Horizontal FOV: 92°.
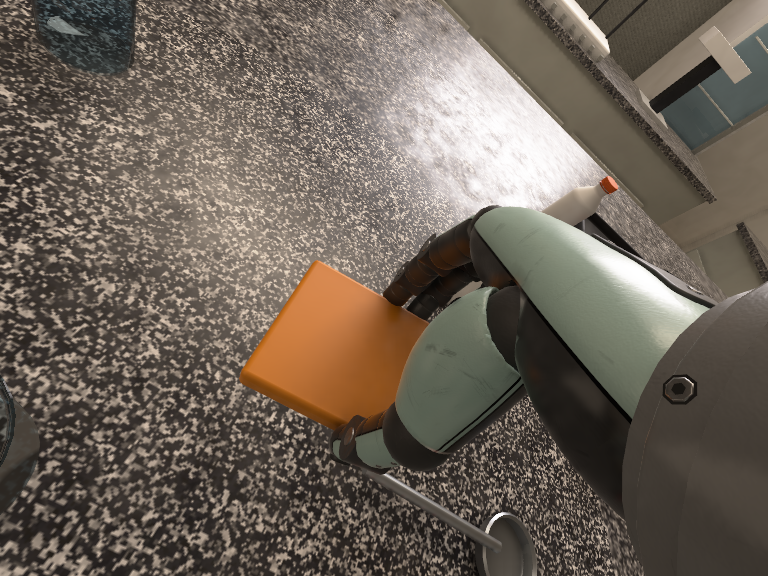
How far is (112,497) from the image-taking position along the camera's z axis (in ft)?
0.987

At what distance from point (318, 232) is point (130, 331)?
0.870ft

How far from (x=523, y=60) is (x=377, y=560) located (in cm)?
300.2

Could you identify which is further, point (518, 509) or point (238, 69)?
point (238, 69)

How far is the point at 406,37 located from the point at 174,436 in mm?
1078

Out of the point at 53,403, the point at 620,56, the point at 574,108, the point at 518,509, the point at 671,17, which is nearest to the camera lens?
the point at 53,403

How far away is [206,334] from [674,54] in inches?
171.83

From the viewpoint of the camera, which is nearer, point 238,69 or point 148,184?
point 148,184

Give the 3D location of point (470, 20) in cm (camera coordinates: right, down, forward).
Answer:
(58.3, -180.2, 248.5)

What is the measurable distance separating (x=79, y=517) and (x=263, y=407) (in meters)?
0.160

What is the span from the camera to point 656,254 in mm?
1363

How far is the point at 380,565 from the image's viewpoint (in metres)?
0.388

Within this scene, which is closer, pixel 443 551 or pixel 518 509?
pixel 443 551

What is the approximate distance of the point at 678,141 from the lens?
294.9 centimetres

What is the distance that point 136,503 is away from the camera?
0.307 metres

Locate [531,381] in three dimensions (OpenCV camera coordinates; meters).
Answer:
(0.029, 0.019, 0.073)

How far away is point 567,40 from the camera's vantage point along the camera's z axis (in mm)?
2372

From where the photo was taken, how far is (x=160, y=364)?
1.179 feet

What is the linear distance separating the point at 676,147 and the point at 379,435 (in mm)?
3597

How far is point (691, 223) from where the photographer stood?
15.102 feet

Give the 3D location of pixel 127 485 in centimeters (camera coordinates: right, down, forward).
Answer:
(-21.5, 16.5, 30.9)

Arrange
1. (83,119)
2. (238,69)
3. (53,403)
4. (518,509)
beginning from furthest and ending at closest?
1. (238,69)
2. (518,509)
3. (83,119)
4. (53,403)

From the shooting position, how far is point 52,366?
0.316 m
